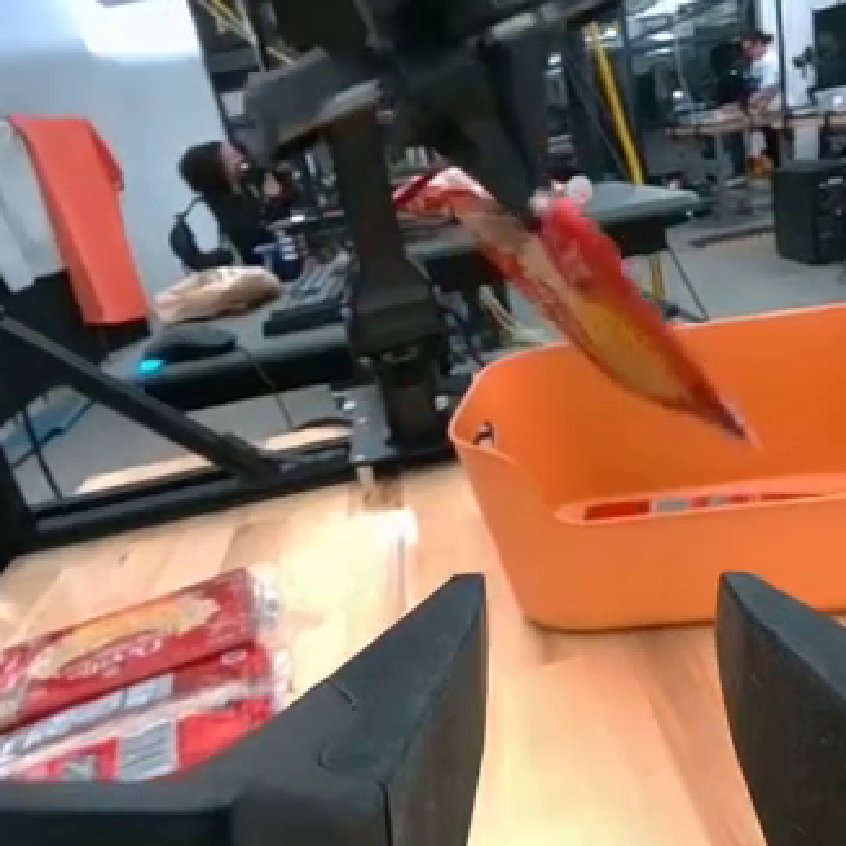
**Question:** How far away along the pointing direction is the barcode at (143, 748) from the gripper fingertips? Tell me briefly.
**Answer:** The barcode at (143, 748) is 9.2 in ahead.

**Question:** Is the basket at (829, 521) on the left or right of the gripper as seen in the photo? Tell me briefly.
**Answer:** For the basket, it's right.

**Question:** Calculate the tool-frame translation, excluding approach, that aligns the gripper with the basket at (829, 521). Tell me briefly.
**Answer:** It's 5.2 in to the right and 4.4 in down.

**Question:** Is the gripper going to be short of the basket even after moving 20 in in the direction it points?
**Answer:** No

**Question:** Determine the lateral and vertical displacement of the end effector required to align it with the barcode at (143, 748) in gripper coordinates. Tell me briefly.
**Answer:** Shift 7.9 in to the left and 8.6 in down.

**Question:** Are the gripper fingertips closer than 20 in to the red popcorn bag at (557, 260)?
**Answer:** Yes

